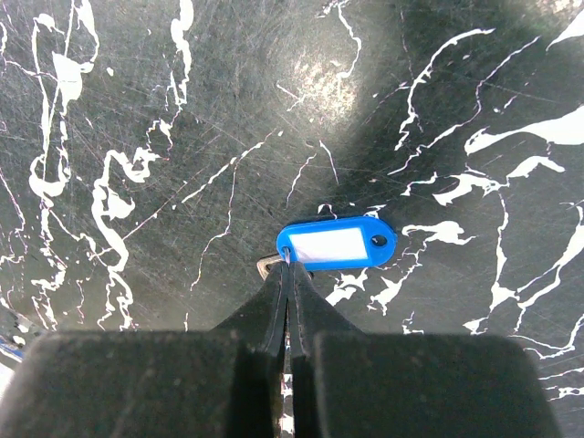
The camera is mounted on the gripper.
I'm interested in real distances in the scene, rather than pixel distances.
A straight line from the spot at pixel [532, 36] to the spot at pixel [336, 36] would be 5.0 cm long.
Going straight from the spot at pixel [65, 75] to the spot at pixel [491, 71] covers 15.5 cm.
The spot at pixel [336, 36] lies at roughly 10.3 cm from the camera.
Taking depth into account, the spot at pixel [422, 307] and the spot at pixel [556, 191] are 6.7 cm apart.
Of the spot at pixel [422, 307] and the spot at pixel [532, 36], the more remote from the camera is the spot at pixel [422, 307].
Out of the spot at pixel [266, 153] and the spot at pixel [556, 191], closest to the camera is the spot at pixel [556, 191].
